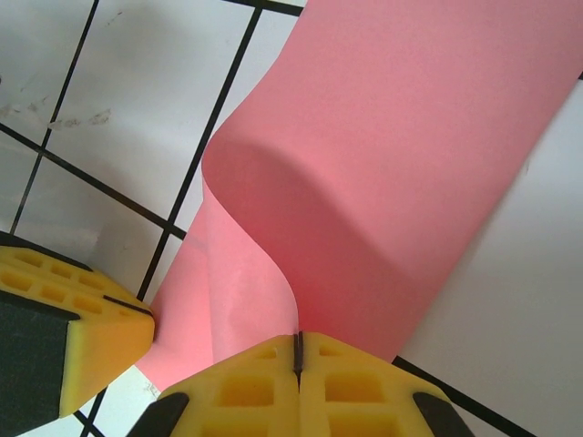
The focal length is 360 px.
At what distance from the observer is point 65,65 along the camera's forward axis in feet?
0.628

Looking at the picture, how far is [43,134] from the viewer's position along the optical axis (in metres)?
0.194

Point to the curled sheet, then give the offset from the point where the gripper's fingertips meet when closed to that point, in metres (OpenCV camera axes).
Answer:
(382, 183), offset (0.028, -0.047, 0.027)

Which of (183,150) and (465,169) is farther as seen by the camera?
(183,150)

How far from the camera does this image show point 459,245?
0.361 ft

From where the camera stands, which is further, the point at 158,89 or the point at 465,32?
the point at 158,89

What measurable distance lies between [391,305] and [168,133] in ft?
0.386

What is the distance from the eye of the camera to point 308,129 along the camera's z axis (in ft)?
0.434

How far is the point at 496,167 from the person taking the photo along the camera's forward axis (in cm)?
10.8

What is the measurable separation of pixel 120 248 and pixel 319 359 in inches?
4.89

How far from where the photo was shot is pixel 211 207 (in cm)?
13.8

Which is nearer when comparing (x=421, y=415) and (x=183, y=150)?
(x=421, y=415)

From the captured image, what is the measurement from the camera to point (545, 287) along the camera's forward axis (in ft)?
0.329

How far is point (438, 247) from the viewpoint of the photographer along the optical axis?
4.42 inches

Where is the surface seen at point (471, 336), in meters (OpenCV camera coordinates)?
(0.054, 0.034, 0.107)

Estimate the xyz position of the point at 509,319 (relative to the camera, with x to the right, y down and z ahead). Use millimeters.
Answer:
(63, 28, 103)

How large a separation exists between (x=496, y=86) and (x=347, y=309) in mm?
84

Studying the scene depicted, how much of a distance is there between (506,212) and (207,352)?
0.117m
